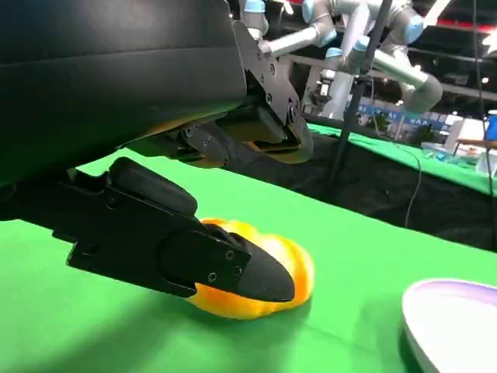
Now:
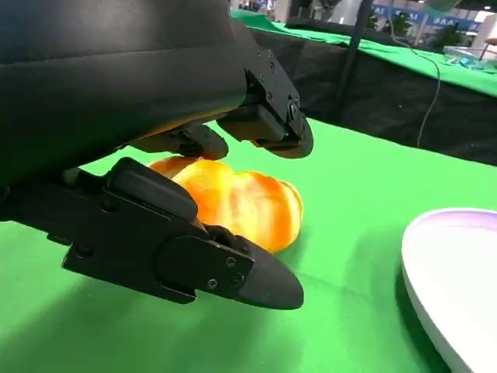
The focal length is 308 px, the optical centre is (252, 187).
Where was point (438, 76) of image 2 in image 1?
[419, 167]
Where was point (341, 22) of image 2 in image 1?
[330, 116]
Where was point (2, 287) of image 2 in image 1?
[54, 323]
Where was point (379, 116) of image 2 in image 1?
[368, 200]
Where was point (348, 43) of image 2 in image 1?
[338, 134]
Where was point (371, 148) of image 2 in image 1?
[365, 226]
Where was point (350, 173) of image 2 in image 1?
[349, 247]
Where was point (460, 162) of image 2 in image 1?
[446, 243]
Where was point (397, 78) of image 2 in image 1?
[384, 167]
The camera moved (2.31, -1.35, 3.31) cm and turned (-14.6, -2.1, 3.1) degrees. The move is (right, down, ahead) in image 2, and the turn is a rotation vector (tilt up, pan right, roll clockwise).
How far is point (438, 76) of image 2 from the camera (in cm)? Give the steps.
Match in image 1: (419, 167)
Lens distortion: small
Without the rotation = (419, 167) rotated by (14.6, 2.1, -3.1) degrees = (440, 73)
Shift in y = 73 - 76 = -3 px, too small to triangulate
Estimated depth ≈ 75.0 cm
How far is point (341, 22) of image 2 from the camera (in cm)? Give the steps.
Match in image 1: (330, 116)
Lens distortion: small
Without the rotation = (330, 116) rotated by (14.6, 2.1, -3.1) degrees = (344, 20)
Shift in x = 344 - 341 = 3 px, too small to triangulate
Estimated depth ≈ 149.5 cm
